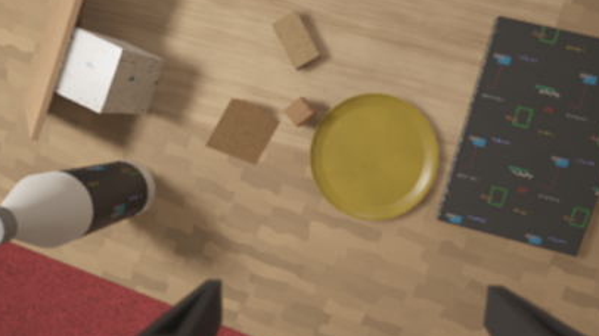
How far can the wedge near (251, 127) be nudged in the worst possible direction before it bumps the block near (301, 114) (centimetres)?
1.5

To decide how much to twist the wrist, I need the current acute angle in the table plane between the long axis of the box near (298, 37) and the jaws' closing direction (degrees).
60

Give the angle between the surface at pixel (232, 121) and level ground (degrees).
46

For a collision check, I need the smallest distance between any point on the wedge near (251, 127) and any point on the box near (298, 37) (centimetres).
5.7

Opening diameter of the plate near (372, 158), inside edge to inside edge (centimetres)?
13.4

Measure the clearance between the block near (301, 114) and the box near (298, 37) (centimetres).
2.9

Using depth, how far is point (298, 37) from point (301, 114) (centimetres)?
8.0

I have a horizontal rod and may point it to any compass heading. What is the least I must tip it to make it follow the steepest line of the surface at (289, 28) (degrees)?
0

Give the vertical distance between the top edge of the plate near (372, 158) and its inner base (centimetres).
0.8

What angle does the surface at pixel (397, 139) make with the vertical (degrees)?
90

